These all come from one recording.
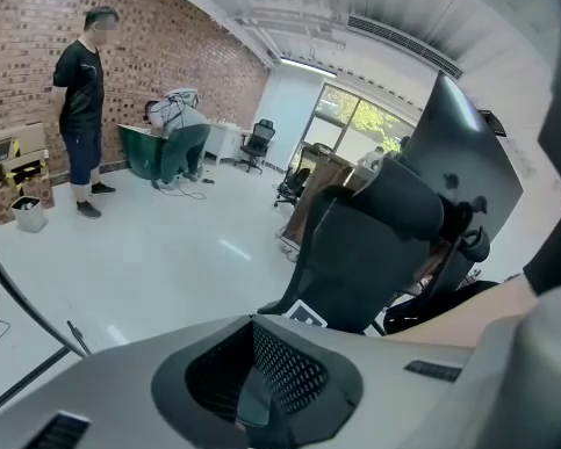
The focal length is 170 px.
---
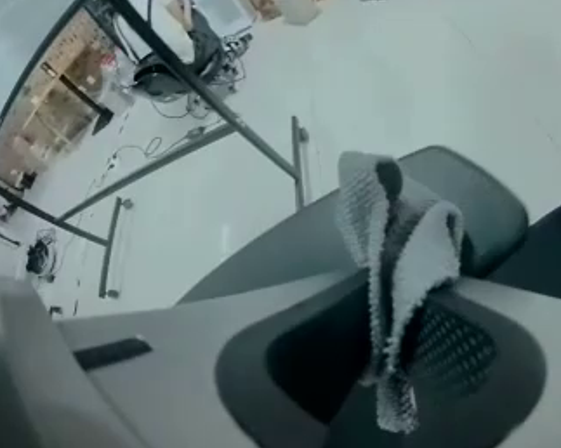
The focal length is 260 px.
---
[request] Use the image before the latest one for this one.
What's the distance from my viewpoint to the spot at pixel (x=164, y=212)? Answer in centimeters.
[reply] 152.2 centimetres
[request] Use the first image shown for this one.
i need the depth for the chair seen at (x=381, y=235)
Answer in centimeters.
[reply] 48.0 centimetres
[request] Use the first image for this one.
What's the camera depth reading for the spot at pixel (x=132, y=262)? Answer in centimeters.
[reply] 97.3 centimetres
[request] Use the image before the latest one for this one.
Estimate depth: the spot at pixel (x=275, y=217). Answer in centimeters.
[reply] 248.9 centimetres
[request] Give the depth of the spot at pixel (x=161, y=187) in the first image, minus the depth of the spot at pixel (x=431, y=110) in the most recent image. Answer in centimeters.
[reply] 100.7 centimetres
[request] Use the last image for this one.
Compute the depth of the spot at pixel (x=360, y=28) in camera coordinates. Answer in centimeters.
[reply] 112.2 centimetres
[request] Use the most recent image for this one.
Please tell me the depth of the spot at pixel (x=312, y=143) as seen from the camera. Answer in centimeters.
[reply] 104.5 centimetres
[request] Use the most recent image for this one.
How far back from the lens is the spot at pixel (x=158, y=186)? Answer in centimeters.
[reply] 159.2 centimetres
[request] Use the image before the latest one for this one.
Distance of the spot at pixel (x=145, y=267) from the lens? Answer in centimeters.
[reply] 100.6 centimetres
